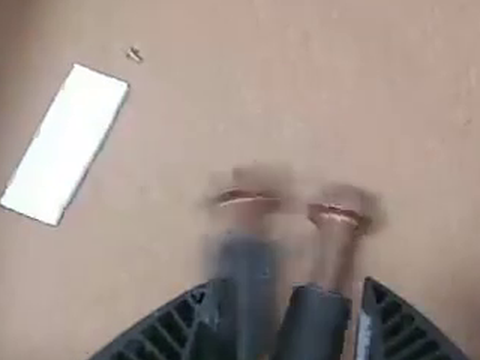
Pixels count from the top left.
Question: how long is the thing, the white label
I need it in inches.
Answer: My estimate is 2.0 inches.

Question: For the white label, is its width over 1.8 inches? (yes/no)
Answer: no

